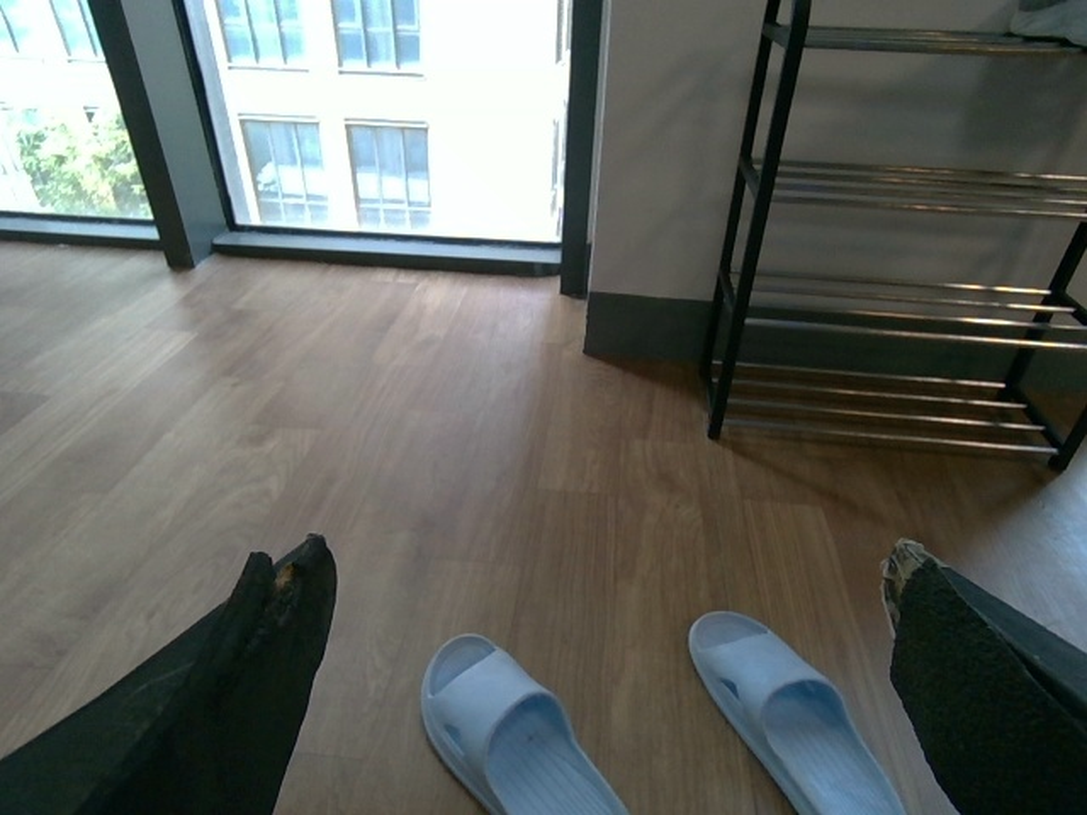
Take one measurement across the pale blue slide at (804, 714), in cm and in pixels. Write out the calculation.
Actual size ≈ 8.7 cm
Opposite edges: (754, 752), (836, 691)
Apparent size = sqrt((836 - 754)^2 + (752 - 691)^2) = 102 px
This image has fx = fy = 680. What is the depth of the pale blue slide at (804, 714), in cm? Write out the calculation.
Distance from the camera = focal length * actual size / apparent size = 680 * 8.7 / 102 = 58.0 cm
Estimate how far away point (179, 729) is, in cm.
6.3
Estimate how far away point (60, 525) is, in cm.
81.1
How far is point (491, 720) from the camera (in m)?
0.55
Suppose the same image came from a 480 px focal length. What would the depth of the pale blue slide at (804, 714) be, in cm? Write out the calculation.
Distance from the camera = focal length * actual size / apparent size = 480 * 8.7 / 102 = 40.9 cm
